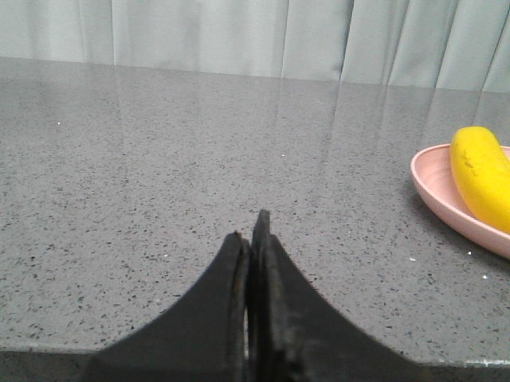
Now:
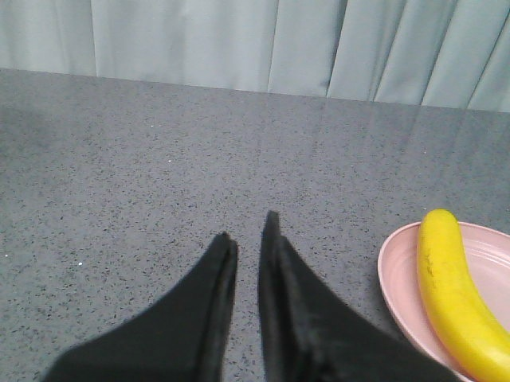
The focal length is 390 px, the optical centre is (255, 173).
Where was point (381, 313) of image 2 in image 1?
[418, 214]
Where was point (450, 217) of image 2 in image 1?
[482, 128]
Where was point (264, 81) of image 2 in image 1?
[278, 67]
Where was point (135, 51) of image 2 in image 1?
[151, 39]
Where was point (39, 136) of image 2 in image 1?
[57, 97]
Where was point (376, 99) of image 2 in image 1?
[390, 83]
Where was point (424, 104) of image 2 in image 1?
[438, 87]
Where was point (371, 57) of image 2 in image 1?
[382, 40]
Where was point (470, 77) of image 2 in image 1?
[482, 59]
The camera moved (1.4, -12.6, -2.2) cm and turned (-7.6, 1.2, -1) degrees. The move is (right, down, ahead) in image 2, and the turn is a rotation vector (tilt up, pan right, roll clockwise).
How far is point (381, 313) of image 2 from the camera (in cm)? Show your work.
Same point in image 1: (418, 214)
Lens distortion: small
Corrected for the turn = (418, 214) rotated by (7.6, -1.2, 1) degrees = (407, 165)
Disparity in y = 165 - 313 = -148 px
Pixels from centre = 165 - 173 = -8 px
Depth = (focal length * move down - pixels from centre * move ahead) / disparity = (390 * (-12.6) - (-8) * (-2.2)) / (-148) = (-4914 - 17.6) / (-148) = -4931.6 / (-148) = 33.3 cm
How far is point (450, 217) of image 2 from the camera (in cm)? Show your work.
Same point in image 1: (482, 128)
Lens distortion: small
Corrected for the turn = (482, 128) rotated by (7.6, -1.2, 1) degrees = (478, 79)
Disparity in y = 79 - 217 = -138 px
Pixels from centre = 79 - 173 = -94 px
Depth = (focal length * move down - pixels from centre * move ahead) / disparity = (390 * (-12.6) - (-94) * (-2.2)) / (-138) = (-4914 - 206.8) / (-138) = -5120.8 / (-138) = 37.1 cm
